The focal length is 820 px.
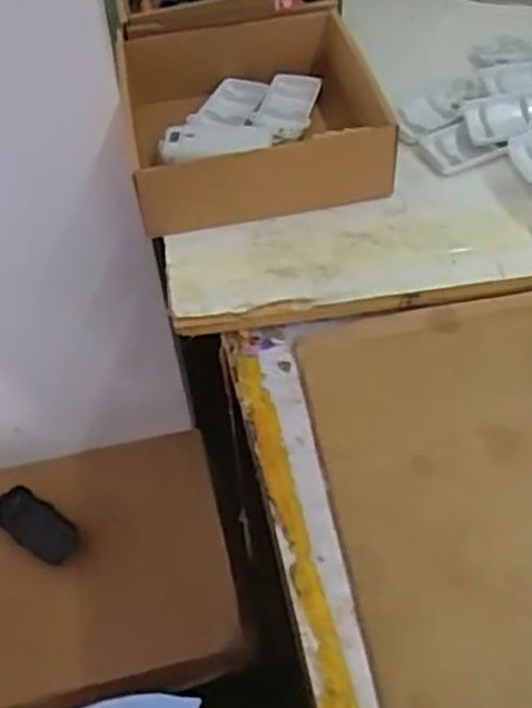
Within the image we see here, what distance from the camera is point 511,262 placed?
598mm

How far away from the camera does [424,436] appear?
1.748ft

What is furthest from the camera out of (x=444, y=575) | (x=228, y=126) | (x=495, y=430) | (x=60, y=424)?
(x=60, y=424)

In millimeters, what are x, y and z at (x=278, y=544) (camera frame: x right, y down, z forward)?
(7, 113, 497)

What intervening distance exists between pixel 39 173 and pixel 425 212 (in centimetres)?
31.9

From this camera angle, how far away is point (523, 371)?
1.805 feet

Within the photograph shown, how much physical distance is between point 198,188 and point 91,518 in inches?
18.52

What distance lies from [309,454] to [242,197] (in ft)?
0.66

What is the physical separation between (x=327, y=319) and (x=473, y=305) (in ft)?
0.34

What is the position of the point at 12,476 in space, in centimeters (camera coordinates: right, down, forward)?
(-29.4, 14.0, 94.5)

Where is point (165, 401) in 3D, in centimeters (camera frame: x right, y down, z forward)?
(-11.5, 5.3, 92.8)

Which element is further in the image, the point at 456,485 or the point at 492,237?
the point at 492,237

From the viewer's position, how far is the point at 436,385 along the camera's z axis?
55.4 cm

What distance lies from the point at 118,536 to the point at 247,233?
17.04 inches

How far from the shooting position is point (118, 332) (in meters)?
0.82

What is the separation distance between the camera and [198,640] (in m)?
0.85

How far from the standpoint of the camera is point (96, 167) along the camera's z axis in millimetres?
669

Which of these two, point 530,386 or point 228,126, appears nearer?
point 530,386

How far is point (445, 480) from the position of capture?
51.3 cm

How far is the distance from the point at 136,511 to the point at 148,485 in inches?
1.30

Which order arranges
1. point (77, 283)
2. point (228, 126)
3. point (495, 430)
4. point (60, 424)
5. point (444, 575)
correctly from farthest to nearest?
point (60, 424) → point (77, 283) → point (228, 126) → point (495, 430) → point (444, 575)

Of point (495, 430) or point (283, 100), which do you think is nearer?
point (495, 430)

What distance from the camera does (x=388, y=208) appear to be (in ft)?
2.08
